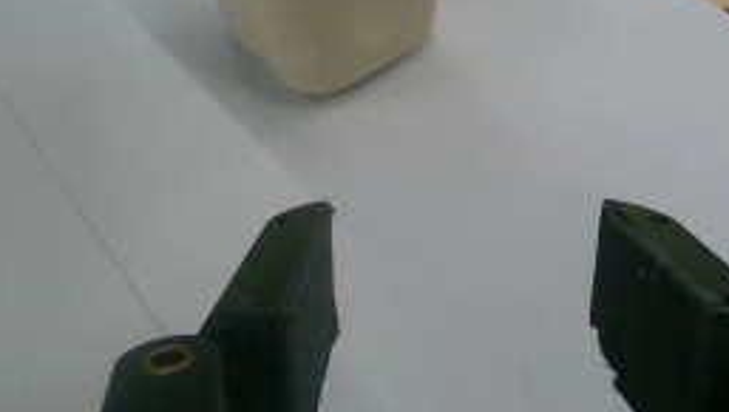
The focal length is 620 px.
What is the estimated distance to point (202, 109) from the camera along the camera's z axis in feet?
0.901

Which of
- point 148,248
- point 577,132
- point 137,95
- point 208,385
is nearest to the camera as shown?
point 208,385

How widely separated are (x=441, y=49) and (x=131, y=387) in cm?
24.8

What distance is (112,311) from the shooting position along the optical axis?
0.224 meters

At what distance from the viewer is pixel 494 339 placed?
0.211 metres

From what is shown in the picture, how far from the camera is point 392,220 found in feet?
0.784

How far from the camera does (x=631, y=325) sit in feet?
0.285

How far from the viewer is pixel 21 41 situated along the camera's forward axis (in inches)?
11.96

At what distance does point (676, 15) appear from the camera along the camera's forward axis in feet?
0.972

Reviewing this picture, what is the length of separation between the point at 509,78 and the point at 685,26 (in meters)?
0.097

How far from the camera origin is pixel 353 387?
0.670ft

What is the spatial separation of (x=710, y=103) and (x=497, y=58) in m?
0.097

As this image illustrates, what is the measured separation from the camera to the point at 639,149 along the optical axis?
25.3 centimetres

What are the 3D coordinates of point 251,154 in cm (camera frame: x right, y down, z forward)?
(-4.6, -2.1, 26.0)

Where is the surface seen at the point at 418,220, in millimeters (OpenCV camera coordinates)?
(21, 6, 238)

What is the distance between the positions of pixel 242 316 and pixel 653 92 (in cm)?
25.1

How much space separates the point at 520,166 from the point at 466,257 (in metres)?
0.049

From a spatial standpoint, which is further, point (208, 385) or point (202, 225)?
point (202, 225)

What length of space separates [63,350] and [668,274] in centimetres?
20.3

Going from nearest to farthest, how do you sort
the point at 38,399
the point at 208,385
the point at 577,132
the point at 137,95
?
the point at 208,385, the point at 38,399, the point at 577,132, the point at 137,95

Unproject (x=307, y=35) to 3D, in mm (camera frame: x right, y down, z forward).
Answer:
(-21, -64, 235)
